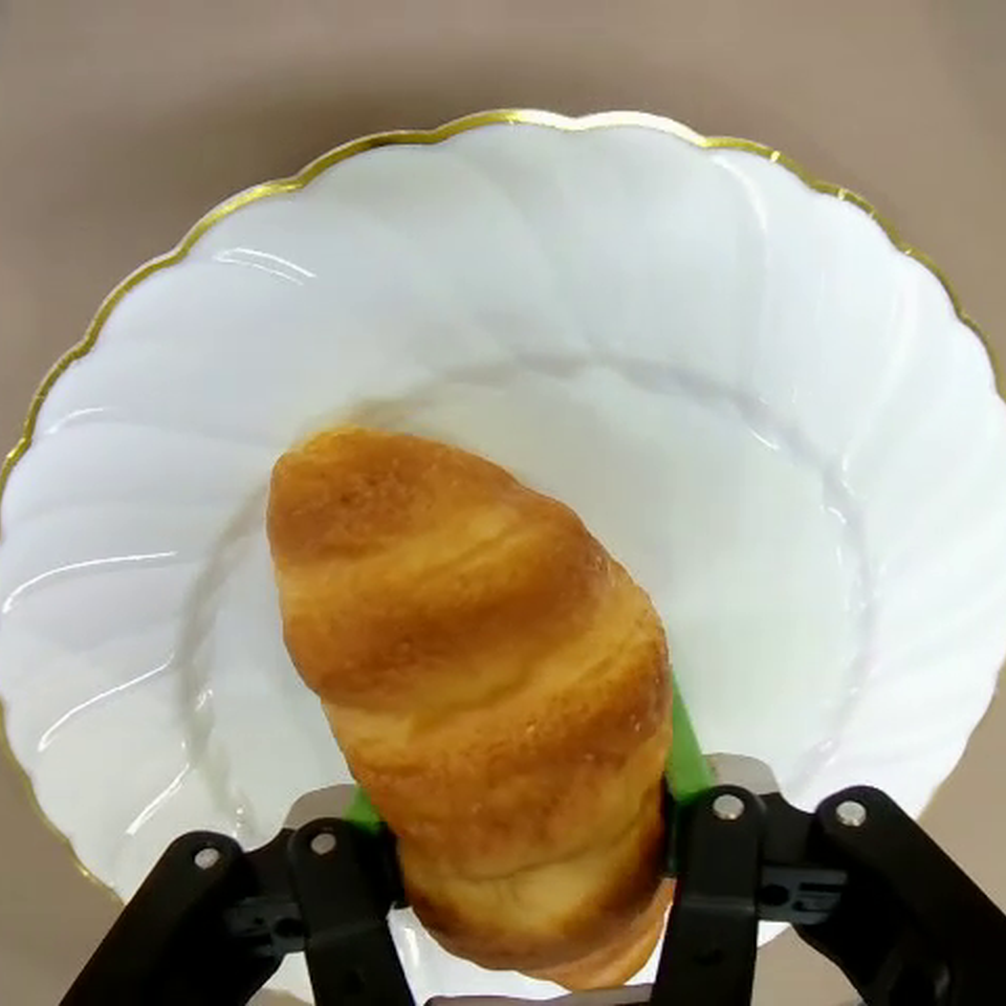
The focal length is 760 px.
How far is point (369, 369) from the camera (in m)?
0.11
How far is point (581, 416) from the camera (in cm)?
12.1
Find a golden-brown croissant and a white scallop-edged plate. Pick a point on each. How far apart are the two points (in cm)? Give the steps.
Golden-brown croissant: at (483, 715), depth ≈ 10.3 cm
White scallop-edged plate: at (807, 420), depth ≈ 12.3 cm
Gap across the image ≈ 7.2 cm
Depth gap = 12.3 - 10.3 = 2.0 cm
Distance = sqrt(gap across the image^2 + depth gap^2) = sqrt(7.2^2 + 2.0^2) = 7.5 cm
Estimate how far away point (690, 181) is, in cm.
10.0
